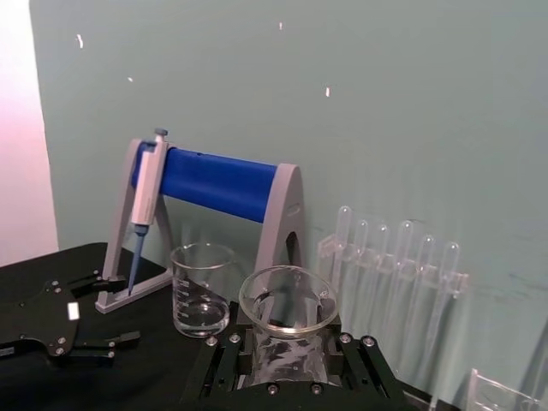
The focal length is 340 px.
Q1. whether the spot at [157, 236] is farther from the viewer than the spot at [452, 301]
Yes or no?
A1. Yes

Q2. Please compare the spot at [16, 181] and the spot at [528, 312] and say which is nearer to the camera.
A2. The spot at [528, 312]

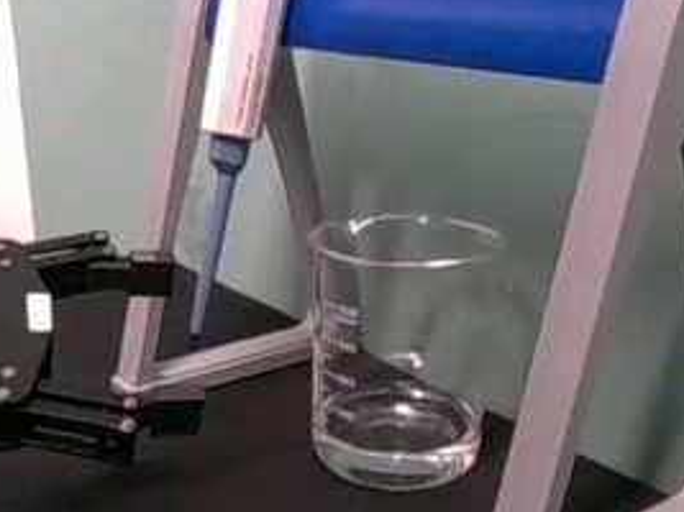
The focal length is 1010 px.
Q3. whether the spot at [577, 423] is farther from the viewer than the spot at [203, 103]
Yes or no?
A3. No

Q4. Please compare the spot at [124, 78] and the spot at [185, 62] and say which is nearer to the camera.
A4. The spot at [185, 62]

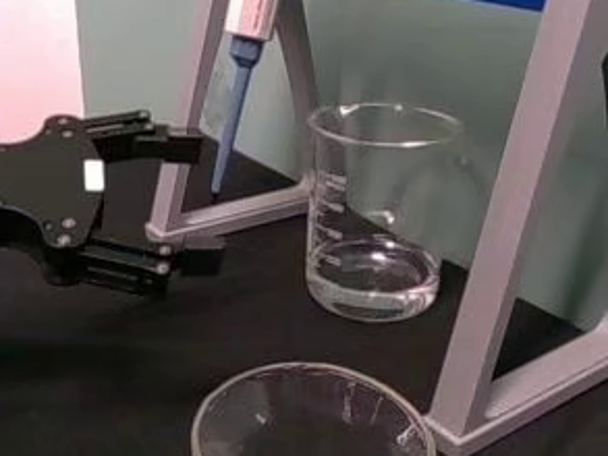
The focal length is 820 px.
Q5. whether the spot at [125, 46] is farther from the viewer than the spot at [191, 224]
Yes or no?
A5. Yes

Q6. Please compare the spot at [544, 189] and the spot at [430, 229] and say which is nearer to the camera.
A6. The spot at [544, 189]

